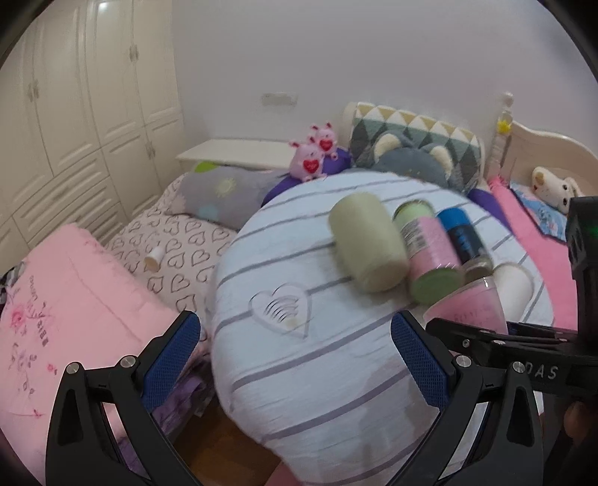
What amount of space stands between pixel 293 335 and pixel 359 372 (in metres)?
0.07

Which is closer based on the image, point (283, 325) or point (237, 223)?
point (283, 325)

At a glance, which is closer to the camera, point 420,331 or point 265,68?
point 420,331

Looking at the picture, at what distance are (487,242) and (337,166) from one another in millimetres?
678

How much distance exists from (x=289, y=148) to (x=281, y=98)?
0.33m

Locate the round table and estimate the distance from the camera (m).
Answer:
[299, 374], 0.181 m

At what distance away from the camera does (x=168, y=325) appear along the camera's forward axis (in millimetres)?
466

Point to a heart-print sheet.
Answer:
[175,254]

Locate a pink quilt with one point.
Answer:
(67, 310)

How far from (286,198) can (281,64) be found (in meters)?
1.17

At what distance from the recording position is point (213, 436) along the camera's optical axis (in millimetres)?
508

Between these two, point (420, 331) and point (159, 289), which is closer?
point (420, 331)

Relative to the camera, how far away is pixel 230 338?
0.21 metres

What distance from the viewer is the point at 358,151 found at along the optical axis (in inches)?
38.99

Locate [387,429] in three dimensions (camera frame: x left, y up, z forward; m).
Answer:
(-0.078, -0.153, 0.134)

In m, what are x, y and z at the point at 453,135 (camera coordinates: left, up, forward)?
(-0.752, 0.519, 0.803)

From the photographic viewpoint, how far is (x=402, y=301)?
0.773ft

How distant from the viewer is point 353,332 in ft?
0.69

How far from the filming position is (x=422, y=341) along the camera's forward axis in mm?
77

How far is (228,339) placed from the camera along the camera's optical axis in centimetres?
21.1
